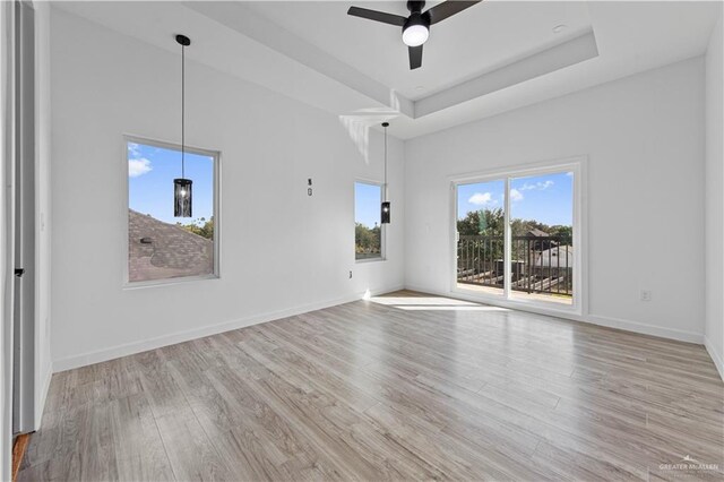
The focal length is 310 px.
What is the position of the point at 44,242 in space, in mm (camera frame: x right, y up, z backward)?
(-2262, -12, -2211)

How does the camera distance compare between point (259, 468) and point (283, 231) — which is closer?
point (259, 468)

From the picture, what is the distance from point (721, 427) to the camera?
181 cm

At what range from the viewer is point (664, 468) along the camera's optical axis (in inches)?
59.1

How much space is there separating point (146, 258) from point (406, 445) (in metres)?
2.87

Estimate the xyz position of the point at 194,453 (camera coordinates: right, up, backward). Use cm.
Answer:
(-88, -111, -163)

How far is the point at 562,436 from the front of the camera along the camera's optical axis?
1.74 metres

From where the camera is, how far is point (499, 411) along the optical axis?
78.0 inches

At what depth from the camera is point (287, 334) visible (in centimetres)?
344

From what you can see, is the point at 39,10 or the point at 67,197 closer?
the point at 39,10

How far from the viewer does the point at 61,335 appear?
253 centimetres

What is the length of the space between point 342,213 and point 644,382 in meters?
3.81

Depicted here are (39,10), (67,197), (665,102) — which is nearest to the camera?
(39,10)

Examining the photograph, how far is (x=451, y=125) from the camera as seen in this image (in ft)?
16.5

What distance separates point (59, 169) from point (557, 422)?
404 cm

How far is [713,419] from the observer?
1886mm

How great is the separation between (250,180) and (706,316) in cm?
497

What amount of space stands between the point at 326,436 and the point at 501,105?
14.5 ft

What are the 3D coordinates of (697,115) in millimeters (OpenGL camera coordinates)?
(3329, 1240, -3078)

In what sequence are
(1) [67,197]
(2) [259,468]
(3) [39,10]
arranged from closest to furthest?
(2) [259,468], (3) [39,10], (1) [67,197]

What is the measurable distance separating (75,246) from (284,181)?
2.18 m

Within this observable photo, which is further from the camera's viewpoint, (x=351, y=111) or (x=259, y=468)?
(x=351, y=111)

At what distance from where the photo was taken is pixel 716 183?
8.60 feet
